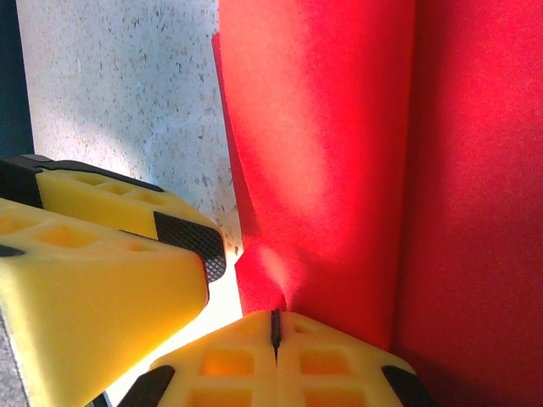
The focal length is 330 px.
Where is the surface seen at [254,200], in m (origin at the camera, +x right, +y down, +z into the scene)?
(-0.005, -0.002, 0.093)

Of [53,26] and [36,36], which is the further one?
[36,36]

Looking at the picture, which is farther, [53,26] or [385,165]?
[53,26]

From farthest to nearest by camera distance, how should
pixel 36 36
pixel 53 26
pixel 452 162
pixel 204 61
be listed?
pixel 36 36
pixel 53 26
pixel 204 61
pixel 452 162

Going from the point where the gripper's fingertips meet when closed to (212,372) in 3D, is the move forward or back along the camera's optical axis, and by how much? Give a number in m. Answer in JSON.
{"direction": "back", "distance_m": 0.024}

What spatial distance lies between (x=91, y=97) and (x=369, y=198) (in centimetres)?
23.2

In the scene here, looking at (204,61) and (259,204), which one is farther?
(204,61)

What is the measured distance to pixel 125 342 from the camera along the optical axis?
0.225 ft

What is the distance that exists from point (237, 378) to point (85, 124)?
25.4 centimetres

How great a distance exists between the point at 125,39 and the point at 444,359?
0.188m

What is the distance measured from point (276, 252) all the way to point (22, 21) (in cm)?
54.2

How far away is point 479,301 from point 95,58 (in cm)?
24.1

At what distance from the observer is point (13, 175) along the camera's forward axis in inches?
4.00

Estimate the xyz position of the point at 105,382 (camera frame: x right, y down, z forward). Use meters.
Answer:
(-0.034, 0.036, 0.067)

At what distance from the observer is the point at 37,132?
462mm

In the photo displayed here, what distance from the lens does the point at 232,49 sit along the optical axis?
0.285 feet

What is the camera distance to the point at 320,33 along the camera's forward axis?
64 mm

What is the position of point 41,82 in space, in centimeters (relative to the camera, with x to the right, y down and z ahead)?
(-27.4, -14.7, 38.8)

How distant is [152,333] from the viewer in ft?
0.238

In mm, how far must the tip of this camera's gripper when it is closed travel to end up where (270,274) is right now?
16

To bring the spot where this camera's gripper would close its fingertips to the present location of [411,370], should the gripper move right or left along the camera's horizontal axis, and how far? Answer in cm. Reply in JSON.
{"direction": "right", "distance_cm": 2.4}

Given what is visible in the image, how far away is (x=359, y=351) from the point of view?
0.222 ft

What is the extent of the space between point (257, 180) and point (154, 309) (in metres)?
0.041

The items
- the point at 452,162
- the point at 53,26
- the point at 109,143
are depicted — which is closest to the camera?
the point at 452,162

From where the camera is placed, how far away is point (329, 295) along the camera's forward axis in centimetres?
7.6

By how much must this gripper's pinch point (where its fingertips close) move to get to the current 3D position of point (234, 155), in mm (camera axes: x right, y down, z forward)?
(-13, -51, 12)

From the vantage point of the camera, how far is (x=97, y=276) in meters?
0.064
